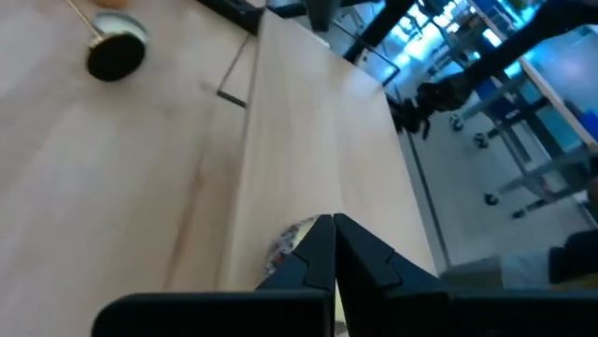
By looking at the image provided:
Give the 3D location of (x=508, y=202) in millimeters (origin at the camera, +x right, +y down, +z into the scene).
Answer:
(2495, 375, 3600)

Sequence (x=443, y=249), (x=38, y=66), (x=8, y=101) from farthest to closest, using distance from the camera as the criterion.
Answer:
(x=443, y=249), (x=38, y=66), (x=8, y=101)

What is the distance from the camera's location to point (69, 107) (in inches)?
12.28

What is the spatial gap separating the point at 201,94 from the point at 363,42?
367 millimetres

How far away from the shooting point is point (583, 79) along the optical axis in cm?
338.1

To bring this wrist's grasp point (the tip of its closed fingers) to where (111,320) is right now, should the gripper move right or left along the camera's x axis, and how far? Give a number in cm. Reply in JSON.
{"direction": "left", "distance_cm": 3.4}

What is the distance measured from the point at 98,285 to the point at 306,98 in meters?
0.245

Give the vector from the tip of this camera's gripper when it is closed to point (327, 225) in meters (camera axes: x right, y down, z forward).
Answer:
(-0.002, -0.002, -0.015)

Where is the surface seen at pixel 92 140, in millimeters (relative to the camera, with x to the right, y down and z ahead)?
(-214, -31, 307)

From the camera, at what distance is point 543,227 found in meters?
3.710

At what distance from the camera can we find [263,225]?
191 mm

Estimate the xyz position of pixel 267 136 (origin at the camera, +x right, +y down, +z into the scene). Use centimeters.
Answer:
(-2.7, -2.8, 24.0)

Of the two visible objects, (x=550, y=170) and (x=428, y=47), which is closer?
(x=550, y=170)

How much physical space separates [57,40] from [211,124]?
0.194 m

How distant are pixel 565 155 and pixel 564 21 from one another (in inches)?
142.25

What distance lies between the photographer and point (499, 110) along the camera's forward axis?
3989mm

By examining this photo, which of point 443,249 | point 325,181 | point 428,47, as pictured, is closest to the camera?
point 325,181

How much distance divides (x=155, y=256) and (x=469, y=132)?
4715 mm

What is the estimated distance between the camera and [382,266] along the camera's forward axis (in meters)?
0.067

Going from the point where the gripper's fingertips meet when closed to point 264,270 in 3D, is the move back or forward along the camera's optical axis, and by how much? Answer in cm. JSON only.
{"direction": "forward", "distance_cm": 6.5}

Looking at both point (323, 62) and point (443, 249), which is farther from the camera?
point (443, 249)

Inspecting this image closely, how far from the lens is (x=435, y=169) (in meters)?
2.946

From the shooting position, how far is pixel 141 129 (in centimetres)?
34.6

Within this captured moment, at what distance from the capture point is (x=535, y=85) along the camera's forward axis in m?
3.611

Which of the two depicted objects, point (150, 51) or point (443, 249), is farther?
point (443, 249)

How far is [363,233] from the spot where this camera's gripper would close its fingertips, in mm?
24

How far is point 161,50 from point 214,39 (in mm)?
116
